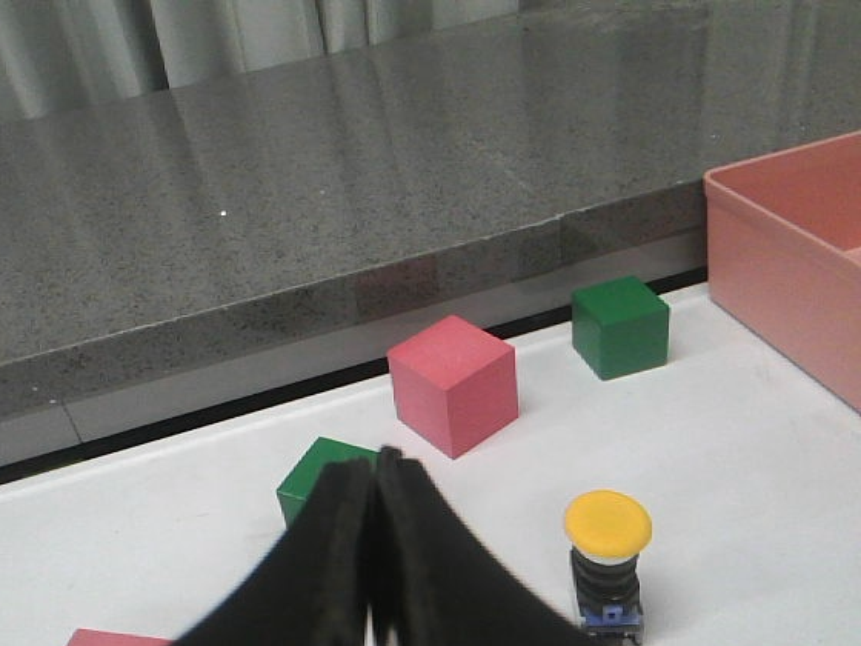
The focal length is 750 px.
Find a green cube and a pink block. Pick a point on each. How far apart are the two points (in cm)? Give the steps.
Green cube: at (620, 319), depth ≈ 50.9 cm
Pink block: at (452, 372), depth ≈ 47.3 cm
Offset across the image ≈ 12.2 cm
Depth offset = 50.9 - 47.3 = 3.6 cm
Total distance = √(offset across the image² + depth offset²) = √(12.2² + 3.6²) = 12.7 cm
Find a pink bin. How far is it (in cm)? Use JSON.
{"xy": [791, 229], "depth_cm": 47.2}
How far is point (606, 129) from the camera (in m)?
0.66
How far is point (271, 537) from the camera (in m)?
0.46
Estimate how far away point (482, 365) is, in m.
0.47
